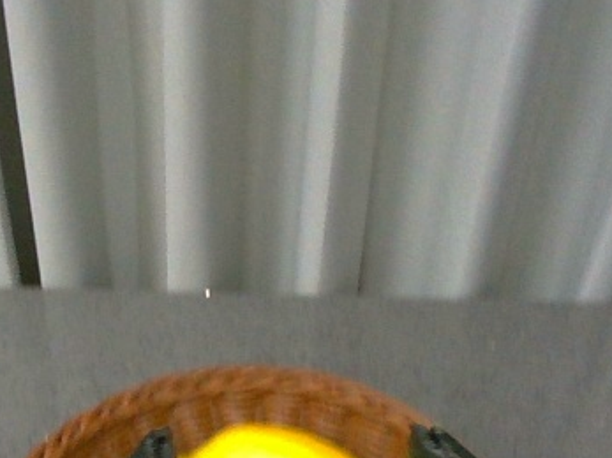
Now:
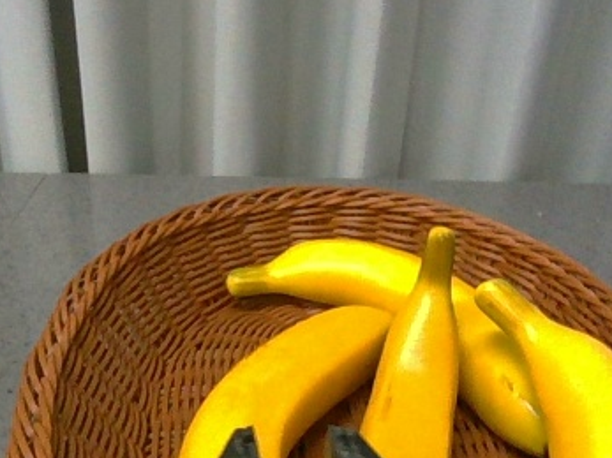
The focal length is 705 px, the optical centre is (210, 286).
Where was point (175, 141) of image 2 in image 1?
[130, 252]
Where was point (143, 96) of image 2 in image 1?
[96, 210]
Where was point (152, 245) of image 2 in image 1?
[72, 451]
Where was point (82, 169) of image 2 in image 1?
[35, 282]
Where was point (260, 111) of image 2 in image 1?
[214, 228]
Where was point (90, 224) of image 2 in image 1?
[34, 361]
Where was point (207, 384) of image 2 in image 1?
out of view
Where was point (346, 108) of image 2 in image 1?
[302, 224]
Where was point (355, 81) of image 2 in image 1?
[310, 201]
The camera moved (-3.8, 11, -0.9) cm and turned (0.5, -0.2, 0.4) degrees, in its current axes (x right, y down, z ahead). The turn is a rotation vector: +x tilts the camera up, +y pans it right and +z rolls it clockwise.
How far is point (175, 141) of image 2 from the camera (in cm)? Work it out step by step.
In image 1: (130, 252)
Lens distortion: small
With the camera's turn undone = (130, 252) rotated by (-0.5, 0.2, -0.4) degrees = (132, 259)
Disparity in y = 259 − 141 = 118 px
Pixels from centre = 259 − 286 = -27 px
Depth = (focal length × move down − pixels from centre × move ahead) ÷ disparity = (705 × 11 − (-27) × (-0.9)) ÷ 118 = (7755 − 24.3) ÷ 118 = 7730.7 ÷ 118 = 65.5 cm
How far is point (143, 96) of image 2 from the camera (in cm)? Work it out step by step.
In image 1: (96, 210)
Lens distortion: small
With the camera's turn undone = (96, 210) rotated by (-0.5, 0.2, -0.4) degrees = (98, 217)
Disparity in y = 217 − 96 = 121 px
Pixels from centre = 217 − 286 = -69 px
Depth = (focal length × move down − pixels from centre × move ahead) ÷ disparity = (705 × 11 − (-69) × (-0.9)) ÷ 121 = (7755 − 62.1) ÷ 121 = 7692.9 ÷ 121 = 63.6 cm
